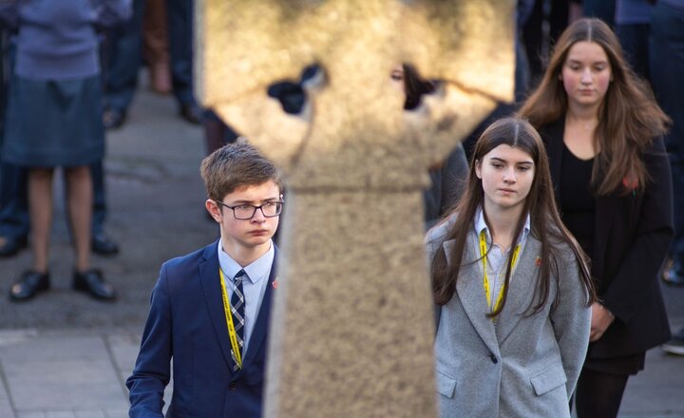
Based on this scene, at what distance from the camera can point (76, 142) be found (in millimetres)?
15937

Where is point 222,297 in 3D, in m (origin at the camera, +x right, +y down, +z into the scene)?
(-0.35, 0.26, 8.04)

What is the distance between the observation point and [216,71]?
5.31 metres

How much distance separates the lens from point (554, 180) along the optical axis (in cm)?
1076

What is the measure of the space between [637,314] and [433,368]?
516 centimetres

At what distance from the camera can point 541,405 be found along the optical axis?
343 inches

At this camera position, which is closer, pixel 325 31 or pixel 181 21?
pixel 325 31

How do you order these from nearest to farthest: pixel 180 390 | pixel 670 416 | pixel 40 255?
1. pixel 180 390
2. pixel 670 416
3. pixel 40 255

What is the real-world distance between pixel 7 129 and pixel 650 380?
417 cm

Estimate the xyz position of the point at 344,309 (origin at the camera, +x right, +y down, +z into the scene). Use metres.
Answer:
(0.00, 0.21, 5.61)

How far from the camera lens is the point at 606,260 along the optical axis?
10.9 metres

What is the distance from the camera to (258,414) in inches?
310

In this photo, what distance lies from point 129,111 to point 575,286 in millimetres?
17428

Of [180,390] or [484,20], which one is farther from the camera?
[180,390]

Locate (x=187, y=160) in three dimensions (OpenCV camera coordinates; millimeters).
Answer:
(-1308, -415, 23078)

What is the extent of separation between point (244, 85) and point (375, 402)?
82 cm

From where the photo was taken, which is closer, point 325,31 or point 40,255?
point 325,31

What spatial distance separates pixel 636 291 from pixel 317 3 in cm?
566

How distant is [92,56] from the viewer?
52.3 ft

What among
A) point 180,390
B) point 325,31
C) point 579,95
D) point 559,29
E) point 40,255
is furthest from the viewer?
point 559,29

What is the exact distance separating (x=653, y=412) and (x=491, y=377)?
16.7ft

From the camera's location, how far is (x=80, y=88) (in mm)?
15820

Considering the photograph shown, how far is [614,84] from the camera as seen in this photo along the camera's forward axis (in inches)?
434
